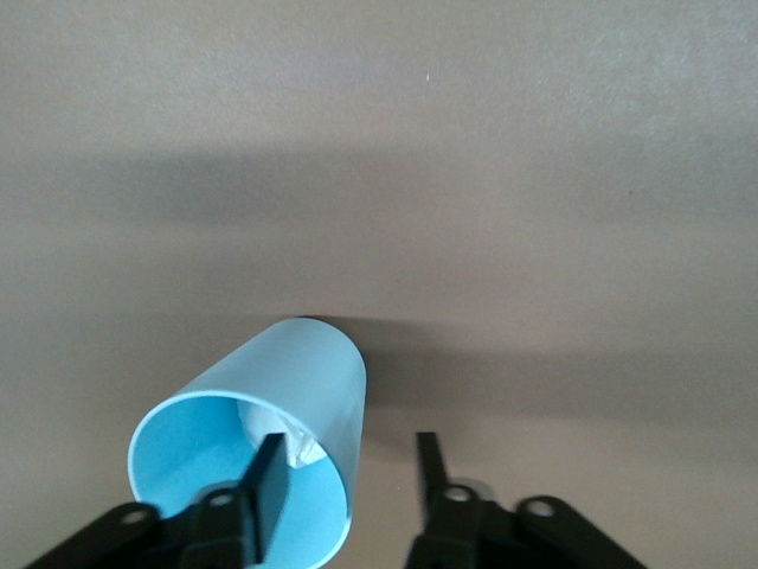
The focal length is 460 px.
> The blue cup left of the gripper? True or false?
True.
> What vertical offset, in the gripper frame, lies between the blue cup and the gripper's approach axis? In millimetres, please.
Up: 29 mm.
